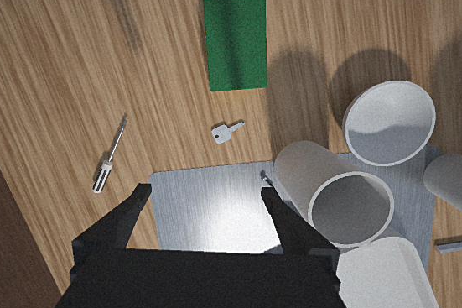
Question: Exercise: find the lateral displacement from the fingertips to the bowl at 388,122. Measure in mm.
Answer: right 206 millimetres

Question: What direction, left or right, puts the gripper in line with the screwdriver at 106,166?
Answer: left

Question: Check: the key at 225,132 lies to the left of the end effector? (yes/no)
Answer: no

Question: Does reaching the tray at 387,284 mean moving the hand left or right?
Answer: right

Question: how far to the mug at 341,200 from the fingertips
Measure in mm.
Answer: ~155 millimetres

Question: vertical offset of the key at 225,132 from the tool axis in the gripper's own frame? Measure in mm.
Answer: up 21 millimetres

